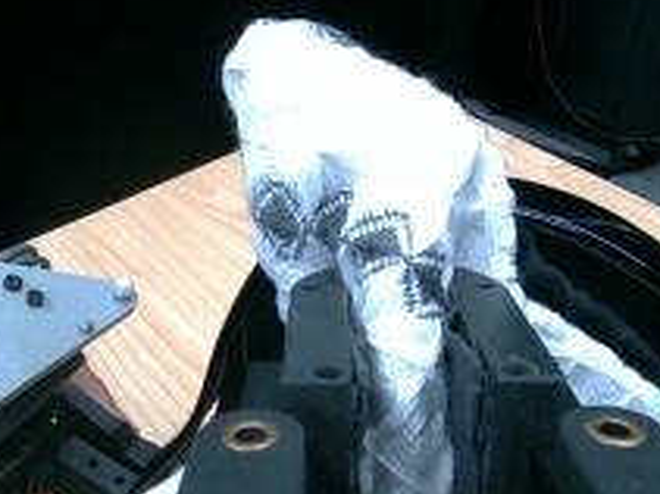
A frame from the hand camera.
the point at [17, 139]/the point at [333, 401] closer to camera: The point at [333, 401].
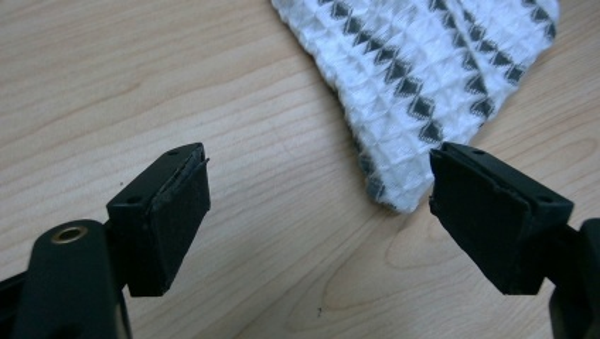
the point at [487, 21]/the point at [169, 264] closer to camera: The point at [169, 264].
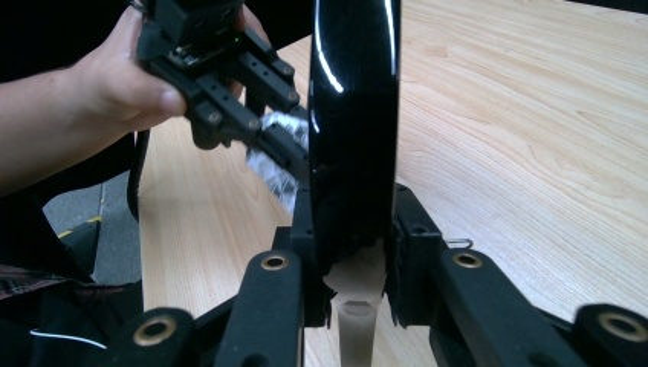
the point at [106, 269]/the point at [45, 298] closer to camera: The point at [45, 298].
